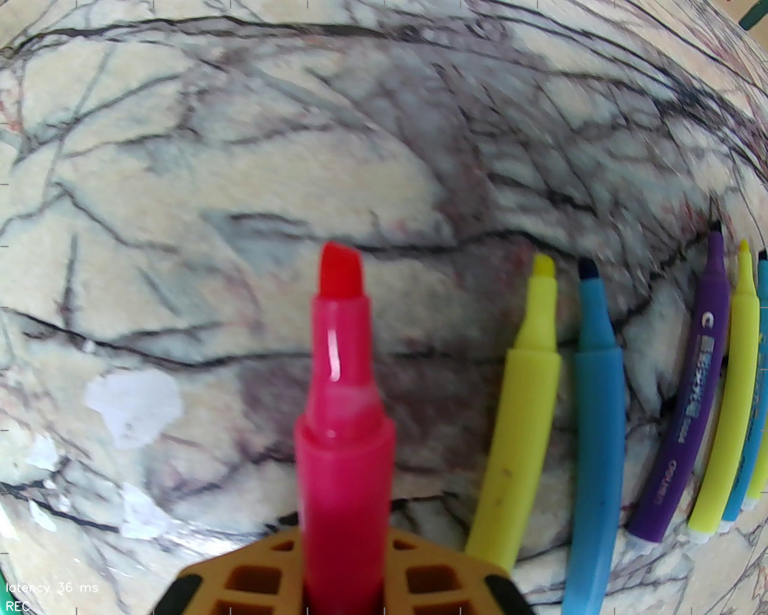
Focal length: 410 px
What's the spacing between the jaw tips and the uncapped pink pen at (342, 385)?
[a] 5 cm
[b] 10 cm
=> a
